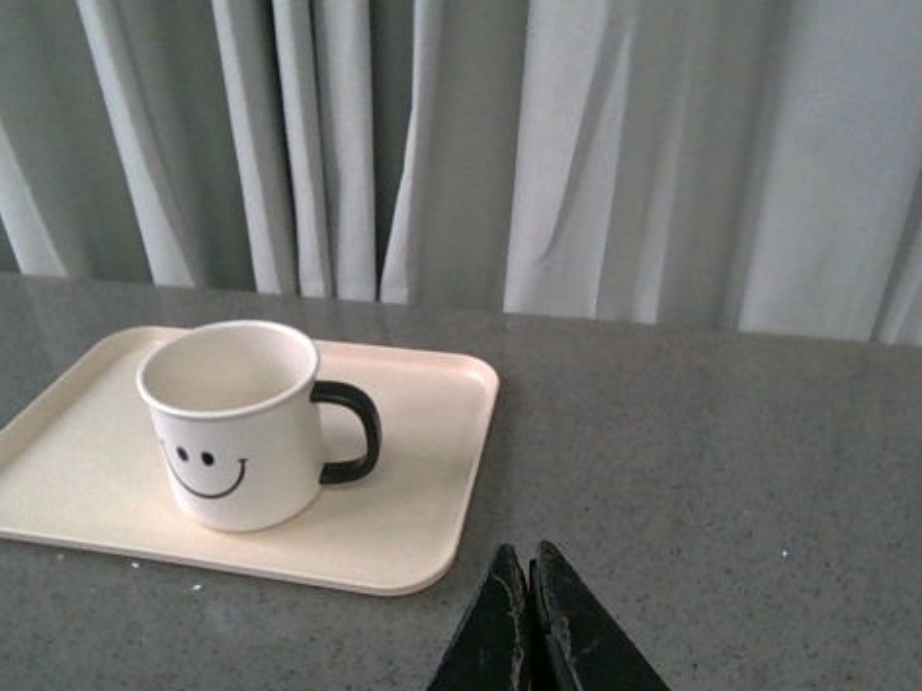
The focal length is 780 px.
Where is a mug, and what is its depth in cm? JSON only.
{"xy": [231, 391], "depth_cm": 46.5}
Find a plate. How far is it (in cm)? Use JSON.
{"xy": [69, 479], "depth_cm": 47.5}
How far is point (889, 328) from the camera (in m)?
0.595
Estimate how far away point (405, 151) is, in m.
0.594
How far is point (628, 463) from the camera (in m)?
0.489
